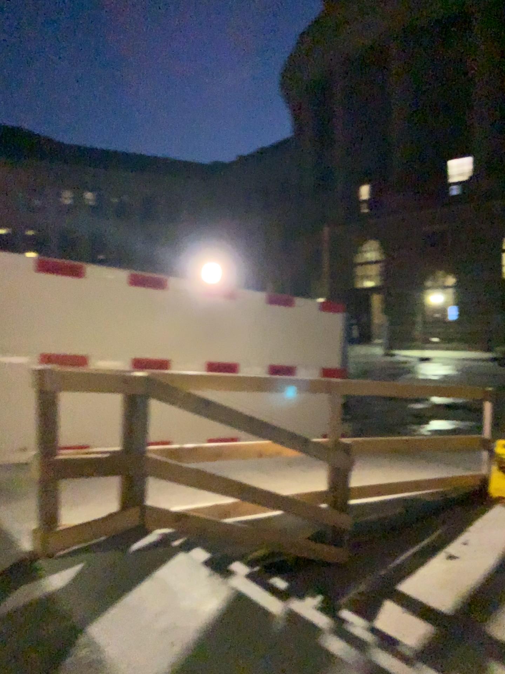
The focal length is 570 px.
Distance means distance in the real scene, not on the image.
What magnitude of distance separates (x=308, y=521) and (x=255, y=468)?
0.69 m

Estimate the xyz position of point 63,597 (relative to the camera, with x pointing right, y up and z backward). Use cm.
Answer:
(-91, -130, -275)

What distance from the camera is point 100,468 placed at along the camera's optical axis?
11.5 ft

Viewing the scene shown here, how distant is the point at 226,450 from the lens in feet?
14.1

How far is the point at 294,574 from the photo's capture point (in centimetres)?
429

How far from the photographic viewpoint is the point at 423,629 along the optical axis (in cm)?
374

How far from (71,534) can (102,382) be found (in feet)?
3.12

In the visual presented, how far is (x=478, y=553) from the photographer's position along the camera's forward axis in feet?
15.8

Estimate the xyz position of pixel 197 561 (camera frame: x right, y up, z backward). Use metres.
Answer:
(-0.30, -1.28, -3.13)

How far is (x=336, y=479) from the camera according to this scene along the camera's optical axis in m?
4.79

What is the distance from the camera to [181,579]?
2857 millimetres

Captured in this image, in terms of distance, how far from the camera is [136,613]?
100 inches

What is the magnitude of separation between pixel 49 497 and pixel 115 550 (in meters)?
0.49

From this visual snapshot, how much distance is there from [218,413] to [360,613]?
1.68 metres

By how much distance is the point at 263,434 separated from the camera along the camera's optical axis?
14.0 ft

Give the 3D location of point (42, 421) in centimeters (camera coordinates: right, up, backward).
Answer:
(-120, -52, -324)
